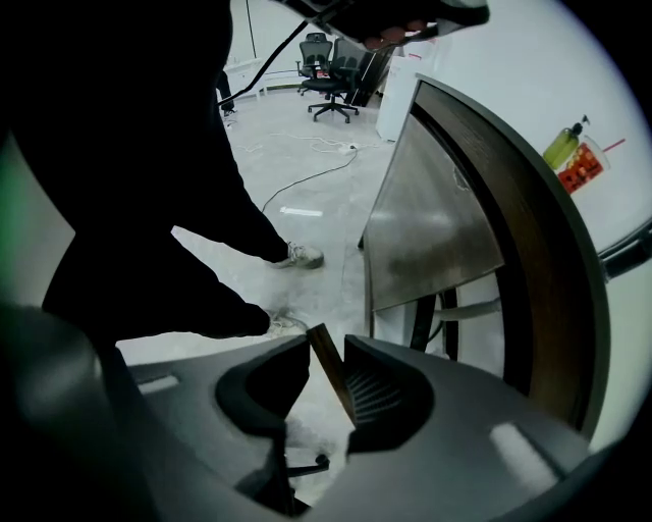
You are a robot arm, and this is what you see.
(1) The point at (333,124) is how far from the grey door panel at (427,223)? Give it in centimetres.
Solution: 206.9
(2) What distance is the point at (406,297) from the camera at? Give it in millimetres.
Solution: 315
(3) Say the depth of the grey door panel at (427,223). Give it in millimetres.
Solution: 256
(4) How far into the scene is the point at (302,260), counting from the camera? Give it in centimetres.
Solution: 77.2
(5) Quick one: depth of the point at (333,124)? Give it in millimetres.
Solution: 1555
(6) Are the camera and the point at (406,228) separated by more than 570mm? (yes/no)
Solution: no
